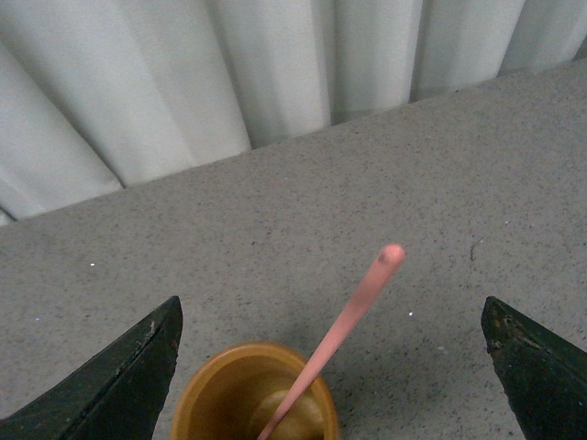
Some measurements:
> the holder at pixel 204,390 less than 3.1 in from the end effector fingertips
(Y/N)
N
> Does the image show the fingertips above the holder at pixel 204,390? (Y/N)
Y
